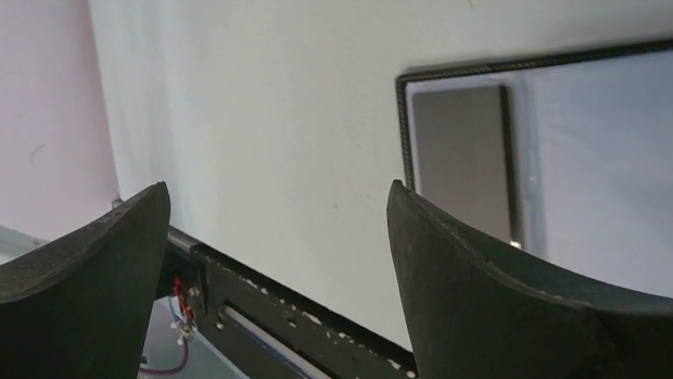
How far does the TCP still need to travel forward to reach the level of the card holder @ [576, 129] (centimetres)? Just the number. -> 4.6
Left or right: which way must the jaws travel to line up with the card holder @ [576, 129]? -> right
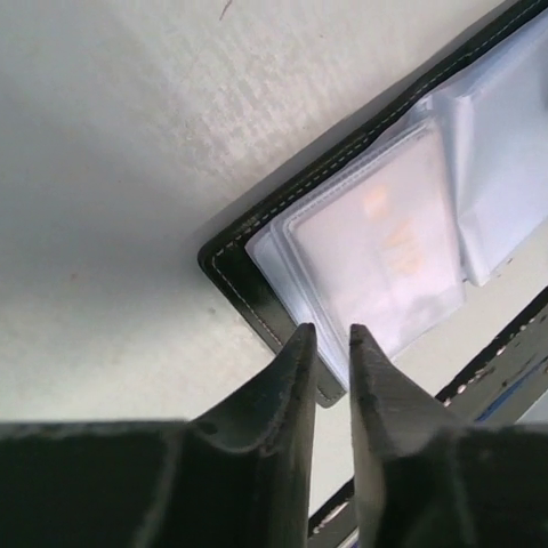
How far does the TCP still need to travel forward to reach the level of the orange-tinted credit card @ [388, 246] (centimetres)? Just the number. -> 2.9
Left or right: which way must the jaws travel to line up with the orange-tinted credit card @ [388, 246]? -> right
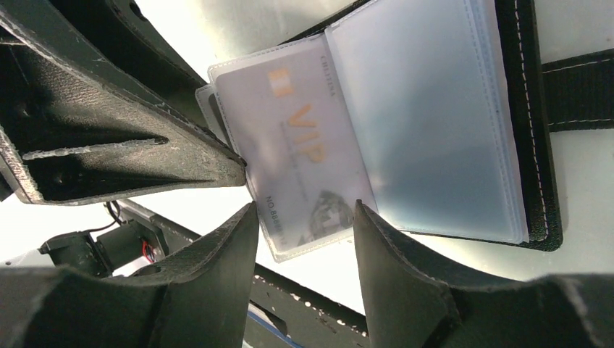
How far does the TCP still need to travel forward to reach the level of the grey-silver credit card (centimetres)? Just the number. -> 1.1
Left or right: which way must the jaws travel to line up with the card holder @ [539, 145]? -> right
